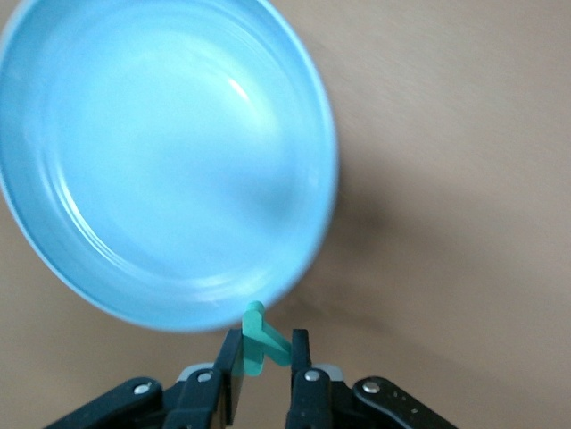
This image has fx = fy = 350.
- Estimate the camera's range to point x=541, y=287.
- 186 millimetres
- How far apart are point x=350, y=159 and point x=541, y=287 in real space, point to point?
- 125 millimetres
- Point x=37, y=58 closer than 300 millimetres to the lens?
- yes
- does the camera sit more than 300 millimetres from point x=22, y=56
- no
- camera to point x=157, y=48 distance pls
- 184 millimetres
- Would point x=257, y=280 be more than 400 millimetres from the camera in this shot?
- no
- Point x=350, y=159 — depth?
- 187 millimetres
- If you measured straight from point x=28, y=96 to point x=157, y=48 with a ruler, what would you get?
- 79 millimetres
